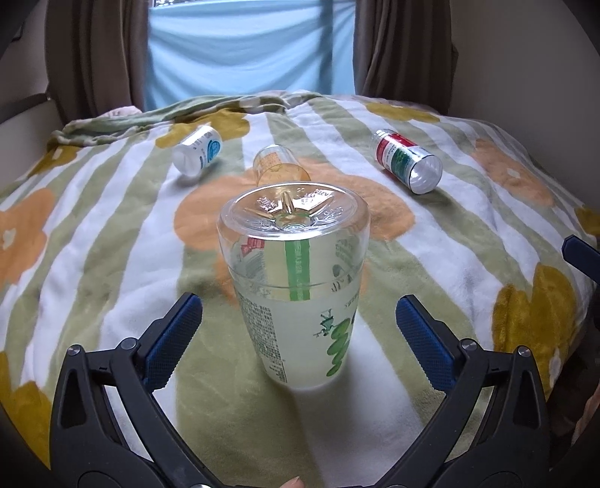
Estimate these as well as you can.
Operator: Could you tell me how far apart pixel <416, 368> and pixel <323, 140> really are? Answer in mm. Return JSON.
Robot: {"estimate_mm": 428}
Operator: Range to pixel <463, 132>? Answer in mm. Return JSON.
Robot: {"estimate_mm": 479}
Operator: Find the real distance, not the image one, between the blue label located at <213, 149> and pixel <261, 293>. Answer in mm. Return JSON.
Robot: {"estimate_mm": 342}
